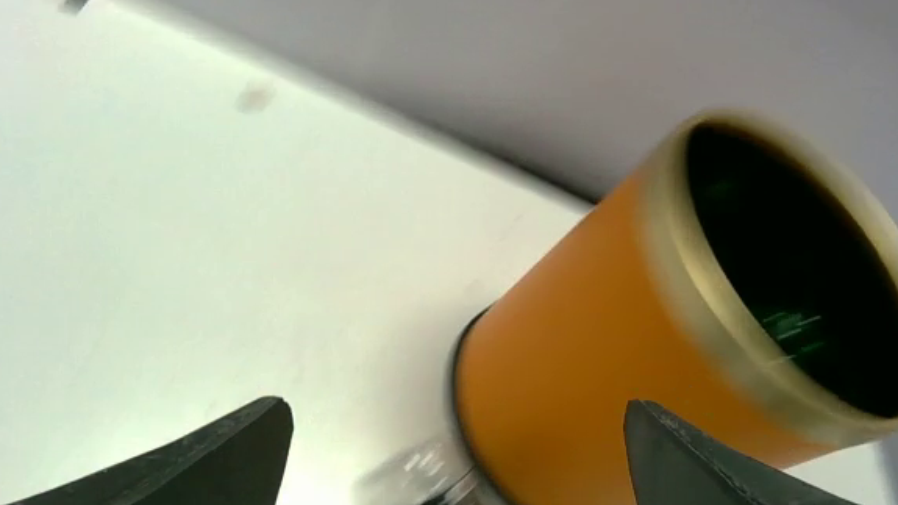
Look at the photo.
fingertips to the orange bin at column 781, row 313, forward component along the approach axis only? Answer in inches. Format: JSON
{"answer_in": 8.7}
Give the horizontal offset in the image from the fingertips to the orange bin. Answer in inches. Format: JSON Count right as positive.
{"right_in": 8.9}
